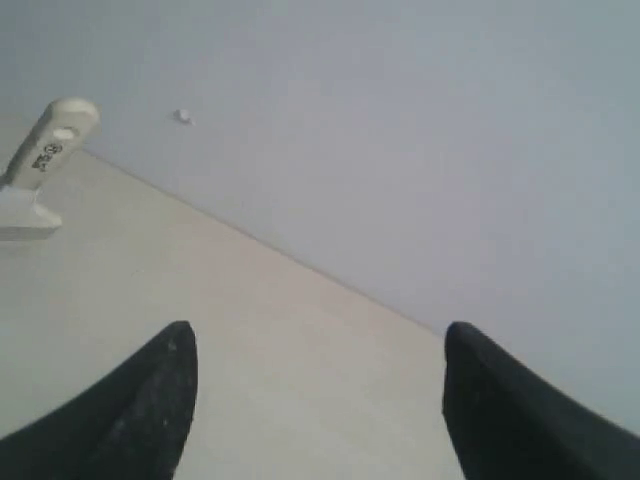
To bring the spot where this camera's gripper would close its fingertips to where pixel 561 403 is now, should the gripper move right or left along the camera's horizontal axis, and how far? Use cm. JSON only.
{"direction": "right", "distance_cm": 3.9}

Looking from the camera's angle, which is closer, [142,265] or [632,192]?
[632,192]

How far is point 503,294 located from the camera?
1.552ft

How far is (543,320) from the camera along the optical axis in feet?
1.536

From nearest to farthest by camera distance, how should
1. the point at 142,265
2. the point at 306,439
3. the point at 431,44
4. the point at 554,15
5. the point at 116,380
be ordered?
the point at 116,380, the point at 554,15, the point at 431,44, the point at 306,439, the point at 142,265

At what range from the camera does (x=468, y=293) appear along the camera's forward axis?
0.493 m

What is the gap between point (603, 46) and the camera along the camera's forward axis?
1.072 feet

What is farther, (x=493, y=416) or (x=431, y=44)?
(x=431, y=44)

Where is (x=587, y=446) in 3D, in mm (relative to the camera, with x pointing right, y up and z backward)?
(38, -32, -70)

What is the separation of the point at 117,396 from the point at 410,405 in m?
0.436

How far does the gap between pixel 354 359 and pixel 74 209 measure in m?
0.371

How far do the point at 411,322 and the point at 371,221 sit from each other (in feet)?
0.432

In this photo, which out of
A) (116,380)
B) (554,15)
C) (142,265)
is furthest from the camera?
(142,265)

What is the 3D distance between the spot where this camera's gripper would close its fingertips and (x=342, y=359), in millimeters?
394

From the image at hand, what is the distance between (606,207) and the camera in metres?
0.380

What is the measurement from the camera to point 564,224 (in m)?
0.403

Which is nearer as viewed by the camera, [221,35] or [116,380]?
[116,380]

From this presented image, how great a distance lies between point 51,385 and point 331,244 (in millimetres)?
296

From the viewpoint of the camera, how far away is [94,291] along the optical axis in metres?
0.511

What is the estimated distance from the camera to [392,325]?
0.541 meters

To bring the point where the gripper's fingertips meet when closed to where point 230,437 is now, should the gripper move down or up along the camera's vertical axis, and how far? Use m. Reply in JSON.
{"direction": "down", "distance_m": 0.151}

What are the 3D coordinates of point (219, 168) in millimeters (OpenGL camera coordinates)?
(-113, 61, -565)

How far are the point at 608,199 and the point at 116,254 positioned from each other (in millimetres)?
479

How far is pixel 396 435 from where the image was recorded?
0.450m

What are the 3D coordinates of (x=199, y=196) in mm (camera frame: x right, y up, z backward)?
(-147, 31, -609)

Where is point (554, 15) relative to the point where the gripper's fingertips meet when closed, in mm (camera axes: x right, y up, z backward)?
(155, 171, -210)

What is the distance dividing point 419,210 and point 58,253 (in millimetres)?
386
